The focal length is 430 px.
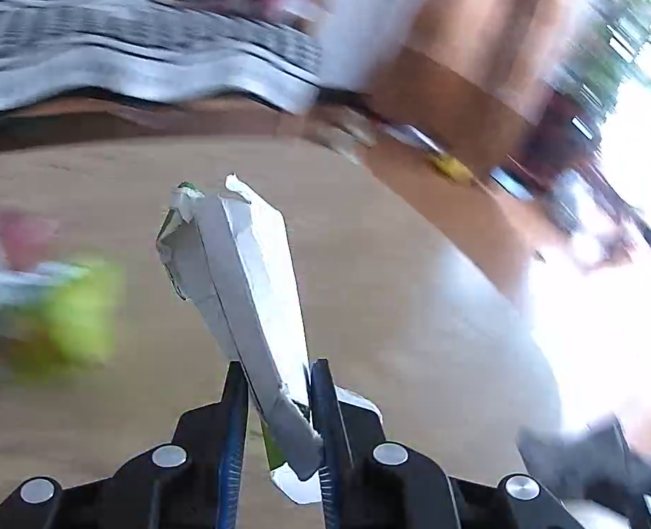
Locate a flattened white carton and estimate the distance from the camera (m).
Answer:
(251,295), 0.105 m

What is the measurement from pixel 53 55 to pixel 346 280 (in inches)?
33.61

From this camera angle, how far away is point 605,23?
1.776 metres

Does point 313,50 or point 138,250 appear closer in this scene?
point 138,250

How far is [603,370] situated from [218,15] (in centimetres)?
163.2

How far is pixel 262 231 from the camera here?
0.110 m

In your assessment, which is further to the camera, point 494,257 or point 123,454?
point 494,257

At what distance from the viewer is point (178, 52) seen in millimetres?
911

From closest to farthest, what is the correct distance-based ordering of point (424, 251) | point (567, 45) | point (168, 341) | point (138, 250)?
point (168, 341), point (138, 250), point (424, 251), point (567, 45)

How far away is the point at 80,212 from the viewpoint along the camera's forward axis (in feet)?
1.172

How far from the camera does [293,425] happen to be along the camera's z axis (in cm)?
10.3

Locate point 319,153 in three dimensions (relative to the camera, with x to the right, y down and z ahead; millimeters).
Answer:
(-7, -159, 605)

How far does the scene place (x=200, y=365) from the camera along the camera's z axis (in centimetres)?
28.2

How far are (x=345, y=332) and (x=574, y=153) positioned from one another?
2.479 m

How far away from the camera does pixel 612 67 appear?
1856 millimetres

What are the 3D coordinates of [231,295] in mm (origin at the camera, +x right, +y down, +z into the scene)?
(-23, 8, 106)

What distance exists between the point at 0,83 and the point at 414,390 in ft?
3.245

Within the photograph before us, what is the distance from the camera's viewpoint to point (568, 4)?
152.2cm
